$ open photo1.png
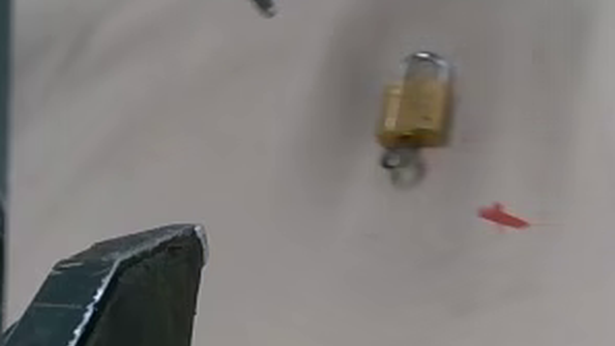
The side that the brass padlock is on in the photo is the right.
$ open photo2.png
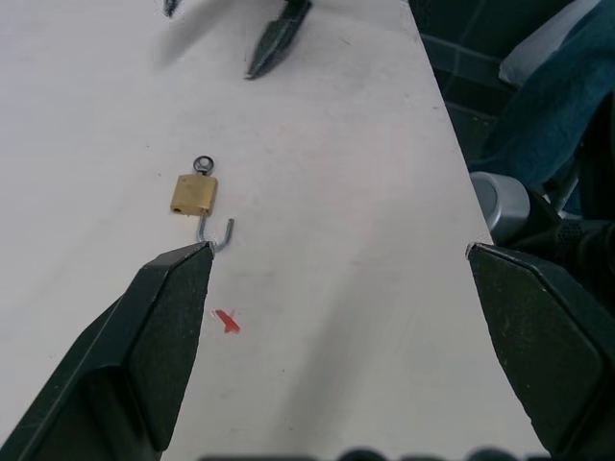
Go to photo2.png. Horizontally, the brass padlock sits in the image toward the left.
